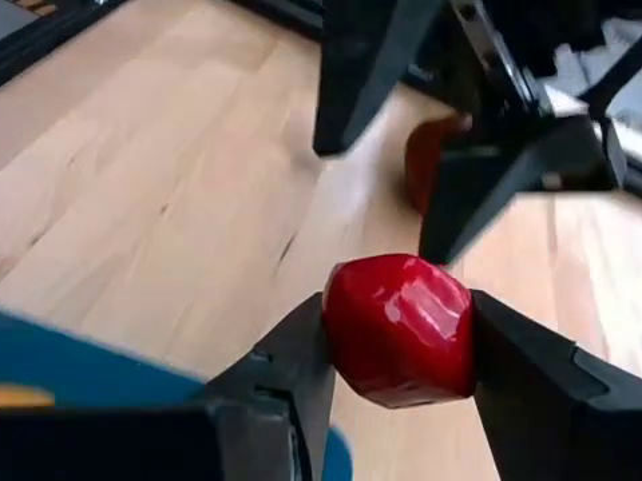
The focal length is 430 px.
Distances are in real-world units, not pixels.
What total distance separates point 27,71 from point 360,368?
360 millimetres

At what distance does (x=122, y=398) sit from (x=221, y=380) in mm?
153

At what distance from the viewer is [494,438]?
0.084m

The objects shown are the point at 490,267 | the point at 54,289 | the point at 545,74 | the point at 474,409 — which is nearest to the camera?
the point at 545,74

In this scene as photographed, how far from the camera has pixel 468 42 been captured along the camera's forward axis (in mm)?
157

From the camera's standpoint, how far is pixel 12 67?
325 millimetres

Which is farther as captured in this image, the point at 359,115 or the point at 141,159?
the point at 141,159

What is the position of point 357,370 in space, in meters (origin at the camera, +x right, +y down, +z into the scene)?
(0.008, 0.026, 0.088)

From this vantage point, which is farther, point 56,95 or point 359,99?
point 56,95

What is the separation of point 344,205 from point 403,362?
27.6 cm

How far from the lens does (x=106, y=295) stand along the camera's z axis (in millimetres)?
255

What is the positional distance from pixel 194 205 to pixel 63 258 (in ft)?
0.279

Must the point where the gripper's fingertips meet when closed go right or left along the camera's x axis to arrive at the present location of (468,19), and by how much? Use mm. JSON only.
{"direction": "right", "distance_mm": 34}

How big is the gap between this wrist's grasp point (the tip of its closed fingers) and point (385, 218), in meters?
0.255

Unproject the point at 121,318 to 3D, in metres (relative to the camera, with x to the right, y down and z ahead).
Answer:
(-0.111, 0.044, 0.250)

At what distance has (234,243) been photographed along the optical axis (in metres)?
0.300

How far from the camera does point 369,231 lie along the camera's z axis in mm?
345

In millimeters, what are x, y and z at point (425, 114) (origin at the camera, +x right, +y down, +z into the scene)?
(116, -139, 467)

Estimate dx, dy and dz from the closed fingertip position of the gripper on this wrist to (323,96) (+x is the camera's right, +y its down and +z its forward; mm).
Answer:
(-18, -57, 7)

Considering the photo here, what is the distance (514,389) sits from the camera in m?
0.074

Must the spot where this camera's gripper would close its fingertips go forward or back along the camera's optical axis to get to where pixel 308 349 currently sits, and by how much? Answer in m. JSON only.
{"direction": "back", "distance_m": 0.034}

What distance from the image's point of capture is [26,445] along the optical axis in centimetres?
3.6

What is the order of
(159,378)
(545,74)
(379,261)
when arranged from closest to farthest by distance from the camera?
(379,261), (545,74), (159,378)

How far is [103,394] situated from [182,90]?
261 mm

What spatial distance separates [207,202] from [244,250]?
46 millimetres

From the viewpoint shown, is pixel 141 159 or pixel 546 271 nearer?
pixel 141 159

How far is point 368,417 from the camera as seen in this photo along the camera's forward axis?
260mm
